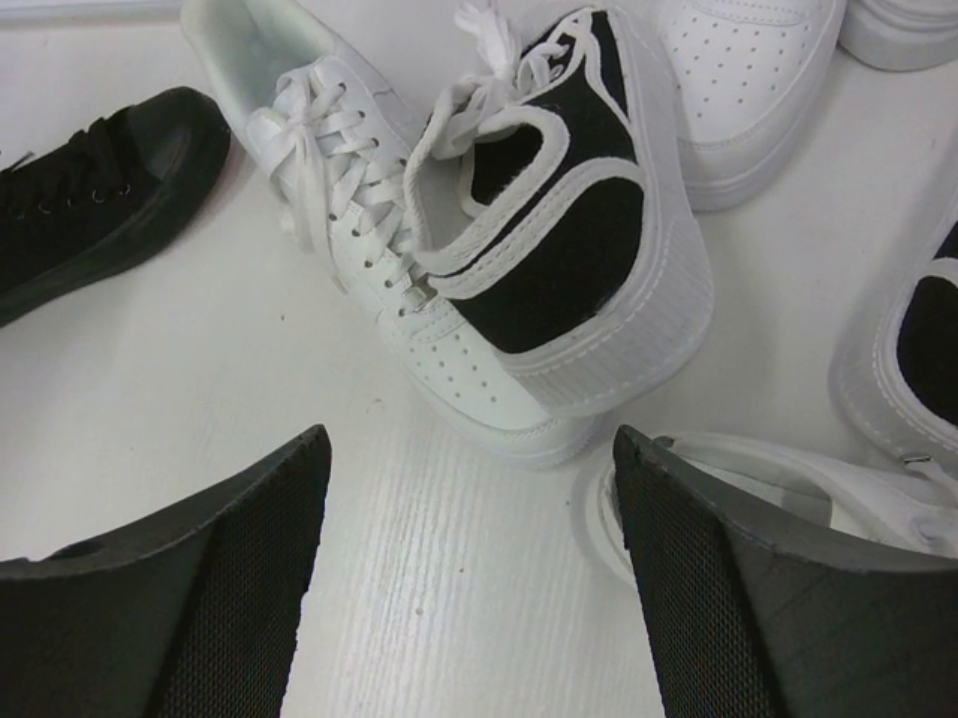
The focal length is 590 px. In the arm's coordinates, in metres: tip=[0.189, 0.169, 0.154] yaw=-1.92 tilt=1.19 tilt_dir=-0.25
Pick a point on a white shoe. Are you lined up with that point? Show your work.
White shoe: pixel (889, 33)
Where the gripper would land if lowered vertically: (546, 492)
Gap right in the image ≈ 0.183 m
Gap up in the image ≈ 0.213 m
Image right, in the arm's axes = (cos(yaw), sin(yaw)) = (cos(-1.92), sin(-1.92)) = (-0.342, -0.940)
Image up, in the arm's axes = (-sin(yaw), cos(yaw)) = (0.940, -0.342)
Move = gap right · image right + gap up · image up = 0.183 · (-0.342, -0.940) + 0.213 · (0.940, -0.342) = (0.138, -0.245) m
Target = tip + move = (0.189, 0.169) + (0.138, -0.245) = (0.327, -0.076) m
Length of the move = √(0.138² + (-0.245)²) = 0.281 m
Lined up (within 0.02 m)? 0.281 ≥ 0.02, so no
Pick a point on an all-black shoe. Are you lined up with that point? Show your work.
All-black shoe: pixel (87, 210)
Where the gripper would land if lowered vertically: (546, 492)
Gap right in the image ≈ -0.271 m
Gap up in the image ≈ 0.176 m
Image right, in the arm's axes = (cos(yaw), sin(yaw)) = (cos(-1.92), sin(-1.92)) = (-0.342, -0.940)
Image up, in the arm's axes = (-sin(yaw), cos(yaw)) = (0.940, -0.342)
Move = gap right · image right + gap up · image up = -0.271 · (-0.342, -0.940) + 0.176 · (0.940, -0.342) = (0.258, 0.195) m
Target = tip + move = (0.189, 0.169) + (0.258, 0.195) = (0.447, 0.364) m
Length of the move = √(0.258² + 0.195²) = 0.323 m
Lined up (within 0.02 m)? 0.323 ≥ 0.02, so no
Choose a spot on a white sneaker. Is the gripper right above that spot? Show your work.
White sneaker: pixel (318, 118)
Where the gripper would land if lowered vertically: (546, 492)
Gap right in the image ≈ -0.075 m
Gap up in the image ≈ 0.147 m
Image right, in the arm's axes = (cos(yaw), sin(yaw)) = (cos(-1.92), sin(-1.92)) = (-0.342, -0.940)
Image up, in the arm's axes = (-sin(yaw), cos(yaw)) = (0.940, -0.342)
Move = gap right · image right + gap up · image up = -0.075 · (-0.342, -0.940) + 0.147 · (0.940, -0.342) = (0.164, 0.020) m
Target = tip + move = (0.189, 0.169) + (0.164, 0.020) = (0.353, 0.189) m
Length of the move = √(0.164² + 0.020²) = 0.165 m
Lined up (within 0.02 m)? 0.165 ≥ 0.02, so no
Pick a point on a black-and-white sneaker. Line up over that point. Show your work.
Black-and-white sneaker: pixel (557, 228)
Where the gripper would land if lowered vertically: (546, 492)
Gap right in the image ≈ 0.025 m
Gap up in the image ≈ 0.059 m
Image right, in the arm's axes = (cos(yaw), sin(yaw)) = (cos(-1.92), sin(-1.92)) = (-0.342, -0.940)
Image up, in the arm's axes = (-sin(yaw), cos(yaw)) = (0.940, -0.342)
Move = gap right · image right + gap up · image up = 0.025 · (-0.342, -0.940) + 0.059 · (0.940, -0.342) = (0.047, -0.044) m
Target = tip + move = (0.189, 0.169) + (0.047, -0.044) = (0.236, 0.125) m
Length of the move = √(0.047² + (-0.044)²) = 0.064 m
Lined up already (within 0.02 m)? 0.064 ≥ 0.02, so no
